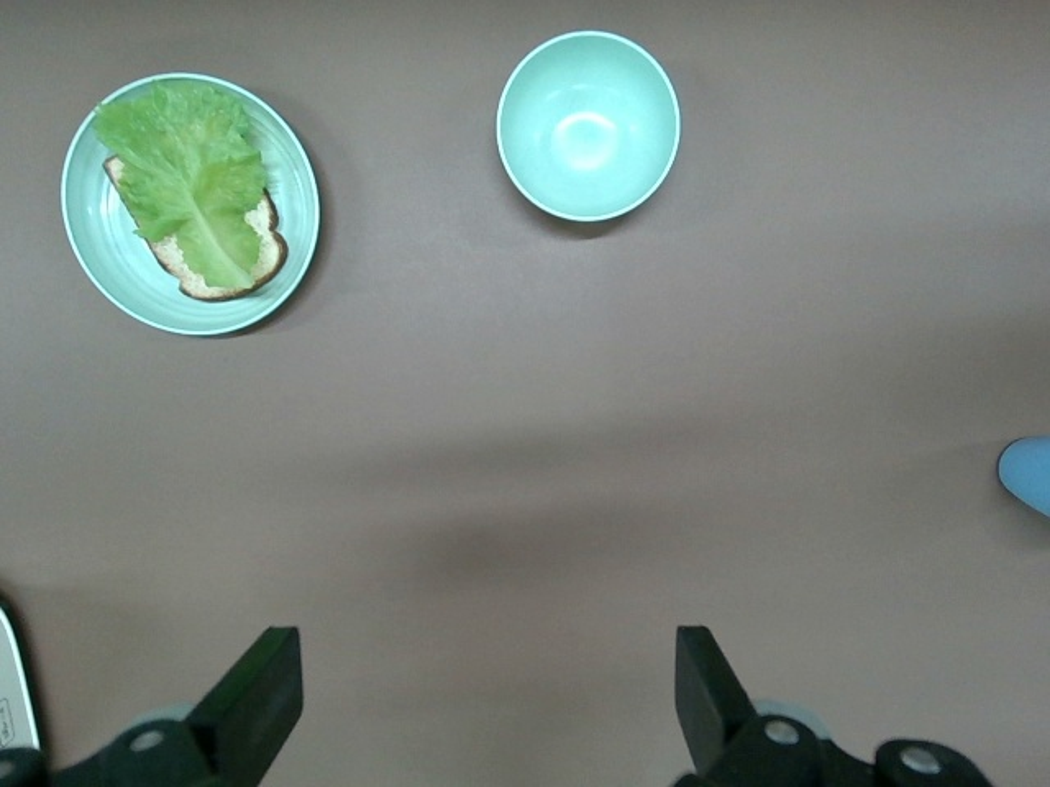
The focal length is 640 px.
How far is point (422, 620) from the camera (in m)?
0.57
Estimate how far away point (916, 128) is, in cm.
51.8
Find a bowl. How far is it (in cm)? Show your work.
Position in the image: (588, 122)
Endpoints: (496, 126), (680, 126)
Apparent size = 680 - 496 = 184 px
Actual size ≈ 13.6 cm
Depth = focal length · actual size / apparent size = 640 · 13.6 / 184 = 47.3 cm
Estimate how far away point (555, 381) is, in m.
0.54
